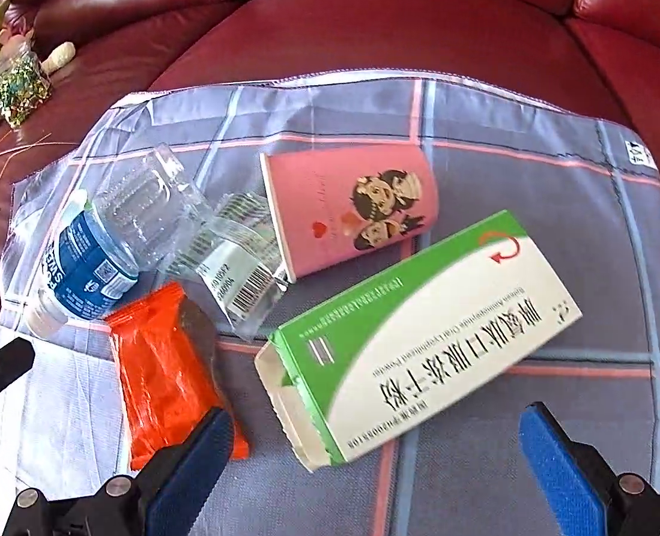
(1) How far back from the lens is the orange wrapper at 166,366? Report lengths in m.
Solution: 0.182 meters
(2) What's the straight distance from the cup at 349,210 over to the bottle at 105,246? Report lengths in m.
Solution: 0.148 meters
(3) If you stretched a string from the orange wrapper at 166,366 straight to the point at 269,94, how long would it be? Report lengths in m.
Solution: 0.244 meters
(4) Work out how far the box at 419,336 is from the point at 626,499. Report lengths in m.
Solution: 0.118 meters
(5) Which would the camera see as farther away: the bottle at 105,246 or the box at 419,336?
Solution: The bottle
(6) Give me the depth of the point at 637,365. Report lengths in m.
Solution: 0.164 meters
